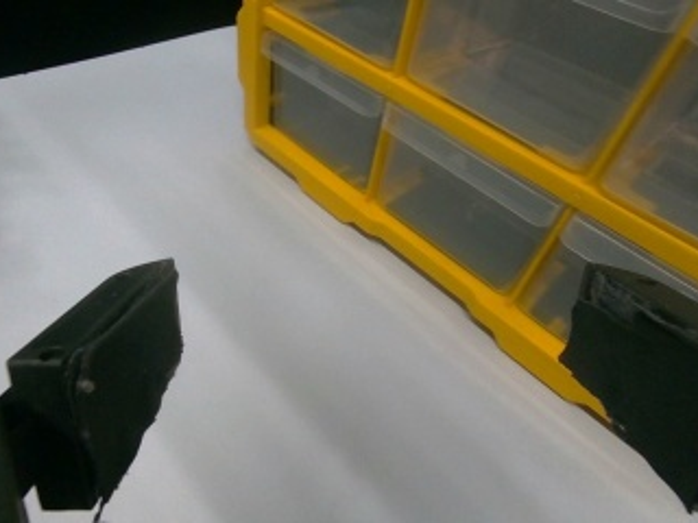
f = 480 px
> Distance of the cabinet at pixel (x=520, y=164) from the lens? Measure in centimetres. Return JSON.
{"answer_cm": 24.3}
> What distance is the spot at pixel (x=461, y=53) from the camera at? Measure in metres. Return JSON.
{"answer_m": 0.247}
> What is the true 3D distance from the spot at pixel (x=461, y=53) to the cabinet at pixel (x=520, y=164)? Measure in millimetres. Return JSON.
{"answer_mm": 65}
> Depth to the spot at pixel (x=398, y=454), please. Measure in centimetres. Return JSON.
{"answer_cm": 24.9}
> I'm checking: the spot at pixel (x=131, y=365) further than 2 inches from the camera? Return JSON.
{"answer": true}
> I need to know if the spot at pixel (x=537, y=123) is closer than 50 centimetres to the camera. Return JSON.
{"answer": true}
